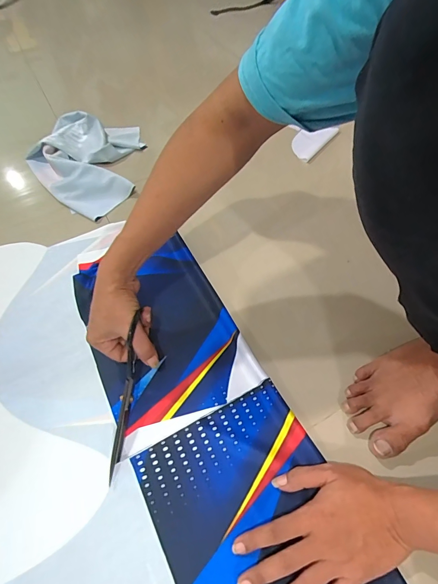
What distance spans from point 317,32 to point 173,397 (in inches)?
17.06

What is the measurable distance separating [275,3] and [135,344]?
1629 mm

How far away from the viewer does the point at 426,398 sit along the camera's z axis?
0.417 metres

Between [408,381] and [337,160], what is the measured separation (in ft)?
1.728

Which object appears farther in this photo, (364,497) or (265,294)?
(265,294)

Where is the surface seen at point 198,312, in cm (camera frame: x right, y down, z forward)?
(-3.3, 3.4, 54.8)

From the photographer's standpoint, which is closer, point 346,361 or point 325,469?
point 325,469

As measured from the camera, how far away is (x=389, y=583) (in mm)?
350

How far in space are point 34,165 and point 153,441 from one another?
0.638 meters

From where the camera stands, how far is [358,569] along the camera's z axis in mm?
346

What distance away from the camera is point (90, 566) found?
0.369 metres

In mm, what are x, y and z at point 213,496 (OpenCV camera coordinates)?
(-7, 249, 405)

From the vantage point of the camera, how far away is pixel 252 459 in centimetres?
42.4

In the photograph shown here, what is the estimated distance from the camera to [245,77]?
0.333 metres

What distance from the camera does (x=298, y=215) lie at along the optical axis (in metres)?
0.671

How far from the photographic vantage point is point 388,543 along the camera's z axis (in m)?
0.350

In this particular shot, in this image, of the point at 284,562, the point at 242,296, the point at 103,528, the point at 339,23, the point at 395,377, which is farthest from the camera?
the point at 242,296

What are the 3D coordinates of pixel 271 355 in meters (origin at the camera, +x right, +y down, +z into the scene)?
(0.081, 0.097, 0.507)

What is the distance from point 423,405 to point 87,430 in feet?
1.426

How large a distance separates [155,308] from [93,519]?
0.960 ft

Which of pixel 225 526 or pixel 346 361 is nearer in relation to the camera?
pixel 225 526

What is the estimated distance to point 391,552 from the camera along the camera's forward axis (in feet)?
1.145

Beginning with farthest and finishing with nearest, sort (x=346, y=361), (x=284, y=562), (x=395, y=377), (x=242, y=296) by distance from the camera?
(x=242, y=296) > (x=346, y=361) > (x=395, y=377) > (x=284, y=562)
